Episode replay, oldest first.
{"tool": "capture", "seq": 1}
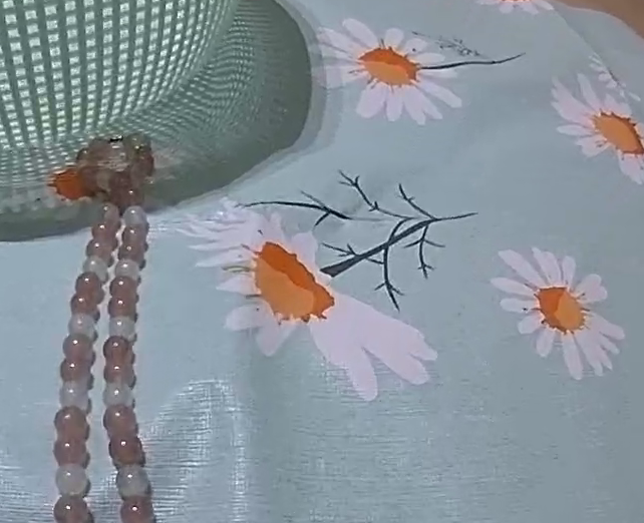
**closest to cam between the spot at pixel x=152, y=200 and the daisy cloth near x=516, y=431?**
The daisy cloth near x=516, y=431

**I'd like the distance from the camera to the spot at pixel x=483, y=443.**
13.2 centimetres

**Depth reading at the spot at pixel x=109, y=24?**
13.7 centimetres

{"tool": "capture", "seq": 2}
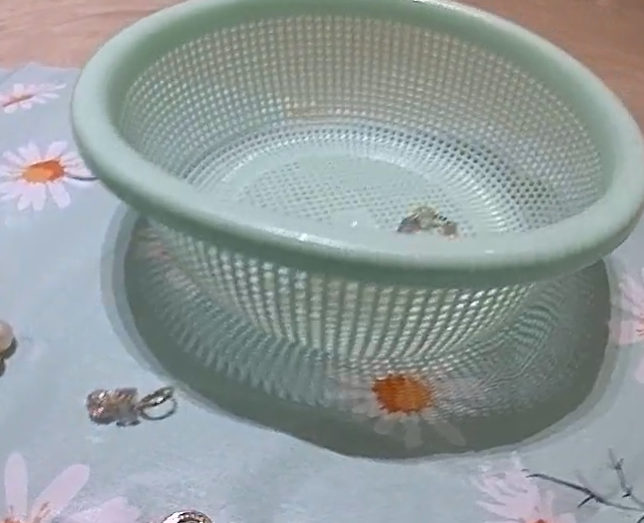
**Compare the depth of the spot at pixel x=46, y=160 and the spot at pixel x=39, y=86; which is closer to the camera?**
The spot at pixel x=46, y=160

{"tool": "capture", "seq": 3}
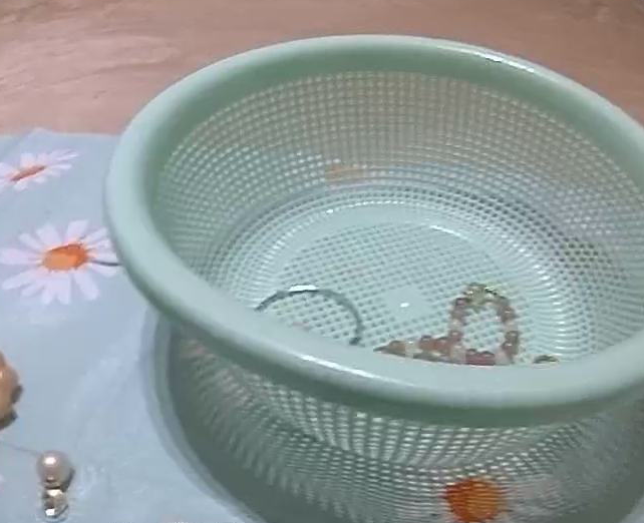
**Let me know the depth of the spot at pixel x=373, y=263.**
27.4 centimetres

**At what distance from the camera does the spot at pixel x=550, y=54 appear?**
57.0 centimetres

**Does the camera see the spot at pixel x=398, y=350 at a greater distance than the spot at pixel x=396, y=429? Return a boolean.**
True

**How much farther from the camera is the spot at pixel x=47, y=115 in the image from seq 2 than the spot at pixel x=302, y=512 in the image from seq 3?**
15.8 centimetres

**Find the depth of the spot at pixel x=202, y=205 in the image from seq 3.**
25.2 centimetres

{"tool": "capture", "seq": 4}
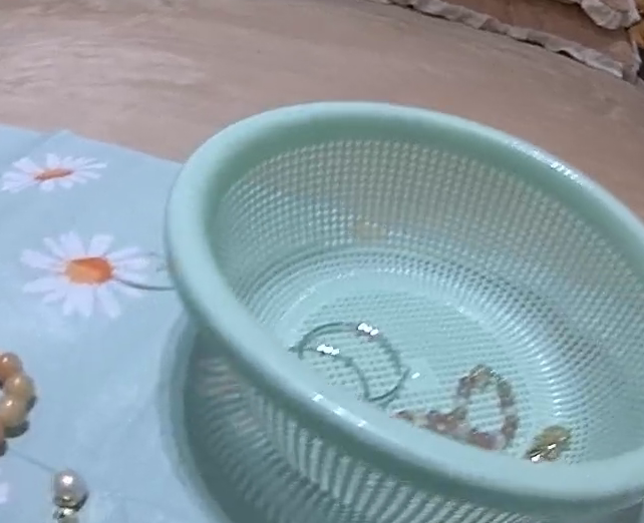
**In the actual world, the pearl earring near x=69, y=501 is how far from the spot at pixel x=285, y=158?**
16.8 centimetres

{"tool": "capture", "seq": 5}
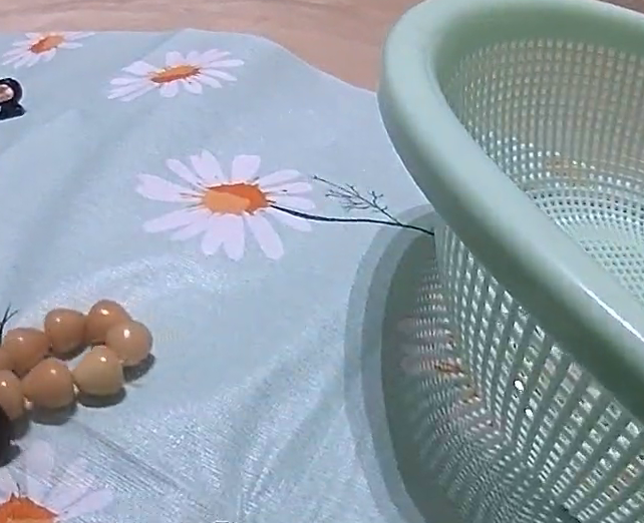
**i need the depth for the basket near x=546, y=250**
8.6 centimetres

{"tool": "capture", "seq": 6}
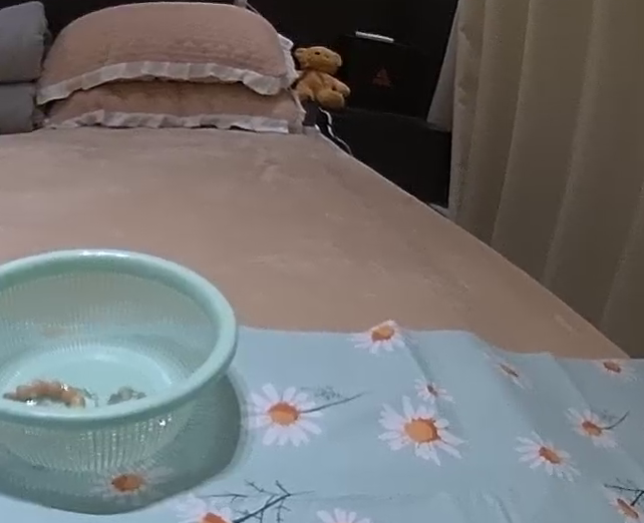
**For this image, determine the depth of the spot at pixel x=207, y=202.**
92.5 centimetres

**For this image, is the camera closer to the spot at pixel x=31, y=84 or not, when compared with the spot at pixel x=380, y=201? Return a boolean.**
False

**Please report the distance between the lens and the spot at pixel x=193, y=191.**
98.1 centimetres

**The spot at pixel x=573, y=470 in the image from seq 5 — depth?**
11.4 centimetres

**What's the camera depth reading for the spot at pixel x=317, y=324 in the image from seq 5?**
16.9 centimetres

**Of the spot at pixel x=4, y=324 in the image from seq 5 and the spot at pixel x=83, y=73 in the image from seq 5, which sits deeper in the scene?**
The spot at pixel x=83, y=73 in the image from seq 5

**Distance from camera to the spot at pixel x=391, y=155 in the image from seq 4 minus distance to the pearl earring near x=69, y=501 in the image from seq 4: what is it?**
12.7 centimetres

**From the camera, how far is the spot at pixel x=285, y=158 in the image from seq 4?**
27.0 centimetres

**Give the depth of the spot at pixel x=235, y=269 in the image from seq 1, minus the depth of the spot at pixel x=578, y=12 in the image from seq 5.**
-5.1 centimetres

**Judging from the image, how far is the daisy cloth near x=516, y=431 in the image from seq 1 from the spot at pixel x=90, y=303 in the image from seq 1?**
10.3 centimetres

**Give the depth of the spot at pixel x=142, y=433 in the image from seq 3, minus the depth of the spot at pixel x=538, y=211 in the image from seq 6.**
-140.2 centimetres

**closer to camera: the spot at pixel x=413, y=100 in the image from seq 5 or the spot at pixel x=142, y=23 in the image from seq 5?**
The spot at pixel x=413, y=100 in the image from seq 5

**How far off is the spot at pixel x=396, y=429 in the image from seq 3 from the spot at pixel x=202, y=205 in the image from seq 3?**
13.3 centimetres

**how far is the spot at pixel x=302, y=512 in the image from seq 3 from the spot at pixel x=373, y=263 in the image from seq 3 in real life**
12.7 centimetres

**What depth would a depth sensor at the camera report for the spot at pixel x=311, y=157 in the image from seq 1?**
19.5 centimetres

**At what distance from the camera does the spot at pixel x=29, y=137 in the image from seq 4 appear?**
38.3 centimetres

